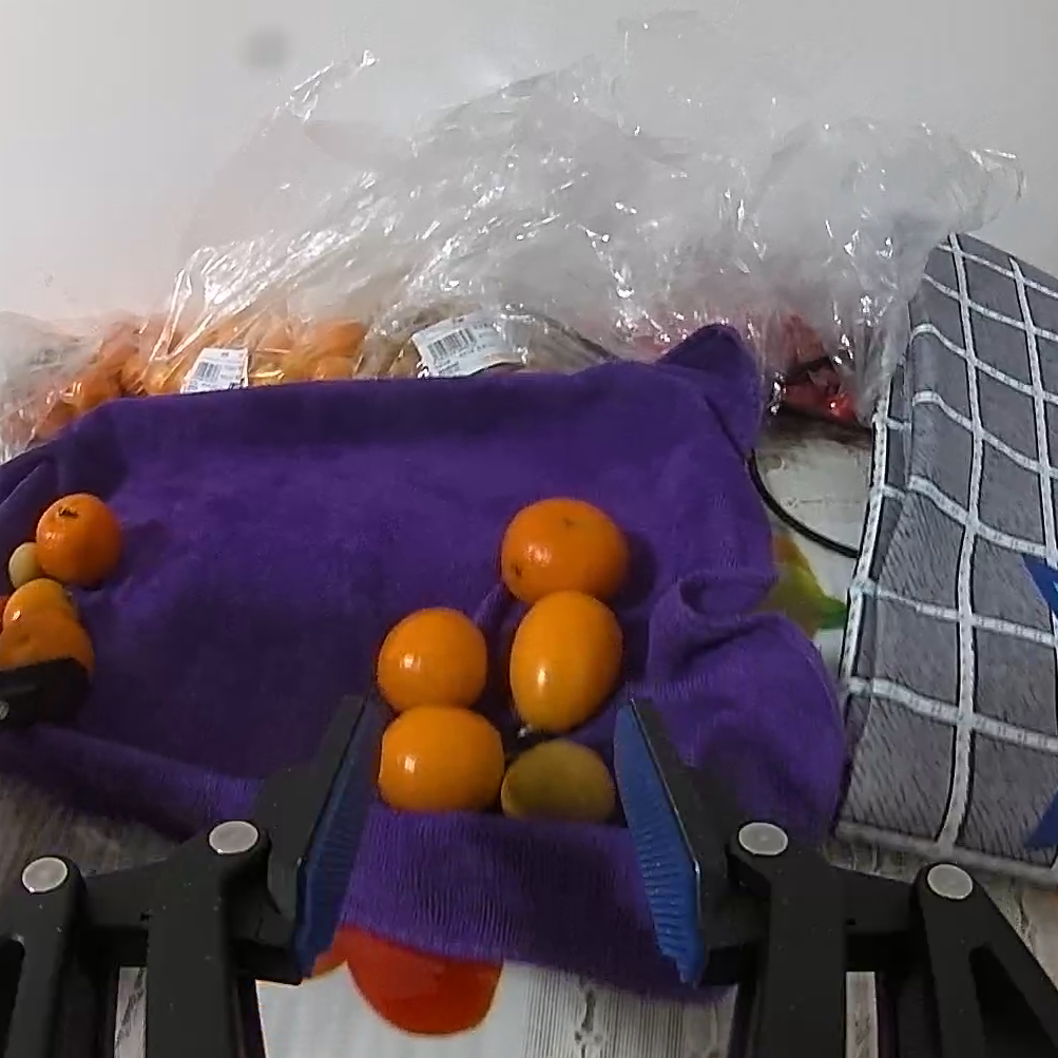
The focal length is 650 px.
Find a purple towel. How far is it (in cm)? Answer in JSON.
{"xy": [287, 520], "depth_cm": 27.5}
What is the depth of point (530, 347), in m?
0.300
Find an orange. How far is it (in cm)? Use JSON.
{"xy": [434, 658], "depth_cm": 17.8}
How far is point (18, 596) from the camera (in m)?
0.211
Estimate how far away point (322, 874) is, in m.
0.073
